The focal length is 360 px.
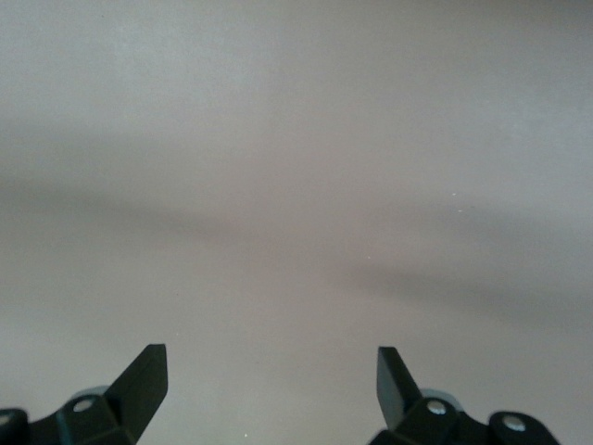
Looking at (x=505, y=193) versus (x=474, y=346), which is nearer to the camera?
(x=505, y=193)

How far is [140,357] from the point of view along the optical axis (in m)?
0.14

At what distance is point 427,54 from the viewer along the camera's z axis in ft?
1.32

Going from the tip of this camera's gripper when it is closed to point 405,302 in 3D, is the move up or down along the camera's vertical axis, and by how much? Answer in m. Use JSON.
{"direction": "down", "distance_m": 0.046}

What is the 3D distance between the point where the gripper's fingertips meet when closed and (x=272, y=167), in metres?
0.32

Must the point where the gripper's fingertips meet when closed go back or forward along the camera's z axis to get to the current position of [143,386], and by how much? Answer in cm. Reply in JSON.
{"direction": "back", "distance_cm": 3.6}

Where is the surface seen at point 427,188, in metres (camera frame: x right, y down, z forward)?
(0.159, -0.043, 0.441)

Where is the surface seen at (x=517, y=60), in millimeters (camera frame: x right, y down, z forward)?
(243, -181, 395)

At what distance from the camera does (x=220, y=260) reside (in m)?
0.50

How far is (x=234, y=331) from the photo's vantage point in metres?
0.52

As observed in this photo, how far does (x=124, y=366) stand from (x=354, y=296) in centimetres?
37.9

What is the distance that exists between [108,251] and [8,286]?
185 mm

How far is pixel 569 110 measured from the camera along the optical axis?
40.2 centimetres

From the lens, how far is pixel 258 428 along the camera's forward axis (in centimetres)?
56.3

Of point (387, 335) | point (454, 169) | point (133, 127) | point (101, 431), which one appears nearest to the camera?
point (101, 431)

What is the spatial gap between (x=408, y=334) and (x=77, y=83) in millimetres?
546

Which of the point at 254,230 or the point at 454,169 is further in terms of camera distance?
the point at 254,230

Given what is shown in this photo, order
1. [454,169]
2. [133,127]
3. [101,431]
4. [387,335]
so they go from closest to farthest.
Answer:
[101,431] < [454,169] < [133,127] < [387,335]

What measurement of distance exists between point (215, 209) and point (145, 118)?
14.5 cm

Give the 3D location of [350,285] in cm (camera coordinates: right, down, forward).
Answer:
(7.0, 8.2, 48.3)

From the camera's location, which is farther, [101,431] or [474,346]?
[474,346]

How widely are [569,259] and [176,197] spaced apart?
20.02 inches

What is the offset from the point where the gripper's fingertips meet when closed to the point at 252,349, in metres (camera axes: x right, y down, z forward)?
(-0.057, 0.124, 0.362)

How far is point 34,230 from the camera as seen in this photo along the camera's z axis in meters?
0.52

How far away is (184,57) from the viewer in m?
0.43

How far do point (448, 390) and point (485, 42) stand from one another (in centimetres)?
45.3

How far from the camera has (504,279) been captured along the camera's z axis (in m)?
0.46
